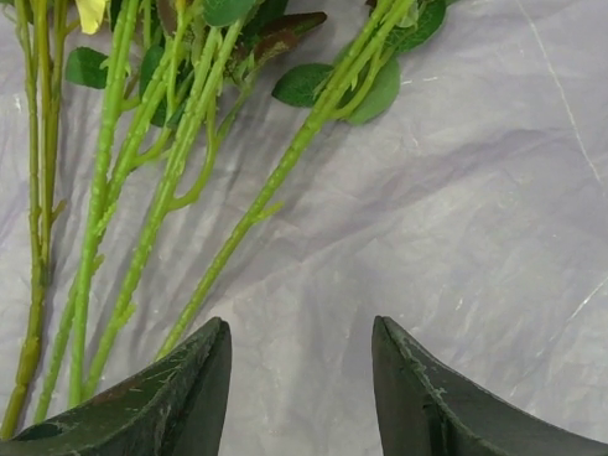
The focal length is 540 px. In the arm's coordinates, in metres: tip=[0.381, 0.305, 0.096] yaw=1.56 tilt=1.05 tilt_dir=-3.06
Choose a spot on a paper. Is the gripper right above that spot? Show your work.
Paper: pixel (533, 201)
Spot straight below the gripper: (331, 335)
Error right in the image ≈ 0.081 m
Error up in the image ≈ 0.053 m
Image right, in the arm's axes = (cos(yaw), sin(yaw)) = (cos(1.56), sin(1.56)) = (0.011, 1.000)
Image up, in the arm's axes = (-sin(yaw), cos(yaw)) = (-1.000, 0.011)
Move = error right · image right + error up · image up = 0.081 · (0.011, 1.000) + 0.053 · (-1.000, 0.011) = (-0.052, 0.082) m
Goal = tip + move = (0.381, 0.305) + (-0.052, 0.082) = (0.329, 0.387) m
Length of the move = √((-0.052)² + 0.082²) = 0.097 m
Lined up (within 0.02 m)? 0.097 ≥ 0.02, so no
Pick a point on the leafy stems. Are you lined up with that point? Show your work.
Leafy stems: pixel (162, 190)
Spot straight below the gripper: (331, 335)
Error right in the image ≈ -0.061 m
Error up in the image ≈ 0.053 m
Image right, in the arm's axes = (cos(yaw), sin(yaw)) = (cos(1.56), sin(1.56)) = (0.011, 1.000)
Image up, in the arm's axes = (-sin(yaw), cos(yaw)) = (-1.000, 0.011)
Move = error right · image right + error up · image up = -0.061 · (0.011, 1.000) + 0.053 · (-1.000, 0.011) = (-0.054, -0.060) m
Goal = tip + move = (0.381, 0.305) + (-0.054, -0.060) = (0.327, 0.245) m
Length of the move = √((-0.054)² + (-0.060)²) = 0.081 m
Lined up (within 0.02 m)? 0.081 ≥ 0.02, so no
